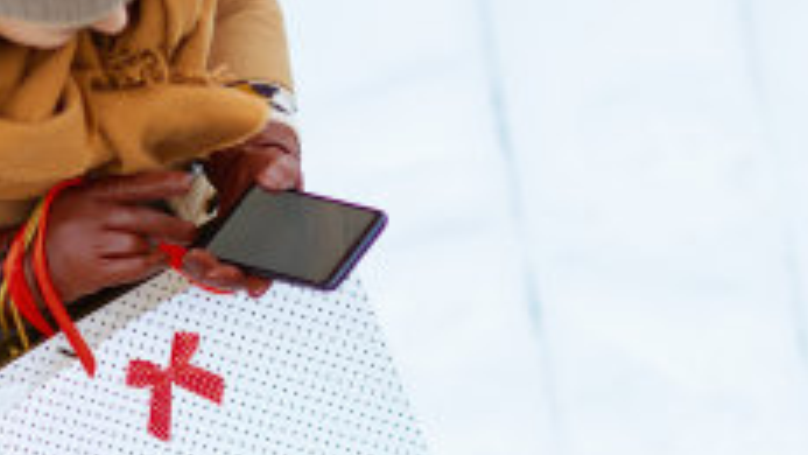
Could you tell me whether the smartphone at x=295, y=236 would fit into a gap 0.37ft wide?
1. No
2. Yes
2
Please tell me the depth of the mustard yellow scarf at x=12, y=82 as seen from the camera.
1. 1ft
2. 3ft
3. 5ft
4. 11ft
3
Need depth of the smartphone at x=295, y=236 from the camera.
1. 6ft
2. 3ft
1
